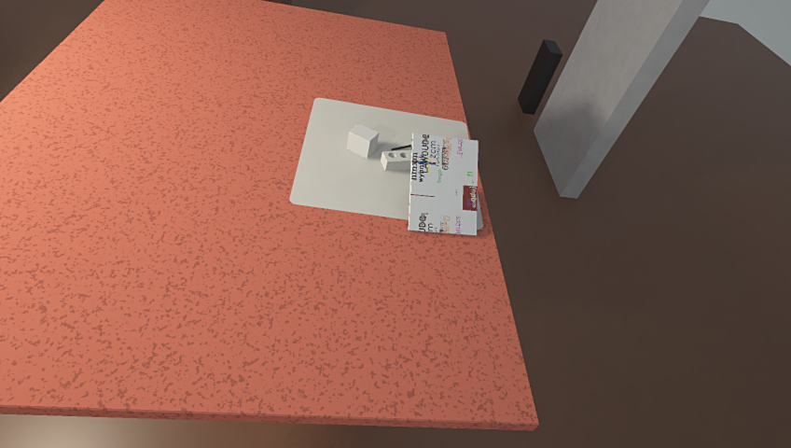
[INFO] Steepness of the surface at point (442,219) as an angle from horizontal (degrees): 33
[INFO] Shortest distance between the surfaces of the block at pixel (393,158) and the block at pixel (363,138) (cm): 3
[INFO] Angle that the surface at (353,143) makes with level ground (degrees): 90
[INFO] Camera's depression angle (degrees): 46
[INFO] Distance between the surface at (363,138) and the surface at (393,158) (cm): 8
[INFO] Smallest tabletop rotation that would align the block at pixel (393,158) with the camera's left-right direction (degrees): 18
